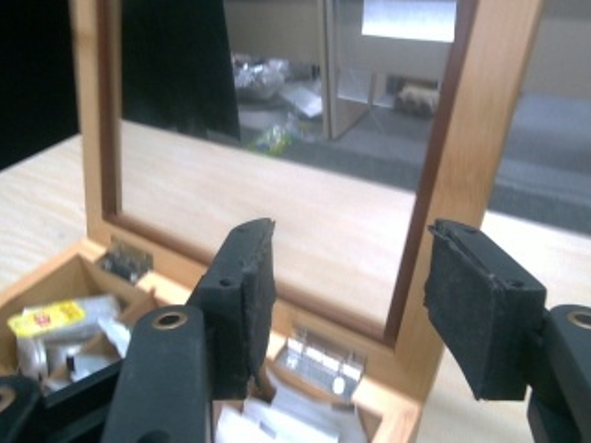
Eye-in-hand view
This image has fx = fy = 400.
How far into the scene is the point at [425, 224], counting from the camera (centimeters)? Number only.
13.9
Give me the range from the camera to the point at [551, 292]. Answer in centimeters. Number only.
28.4
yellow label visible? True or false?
true
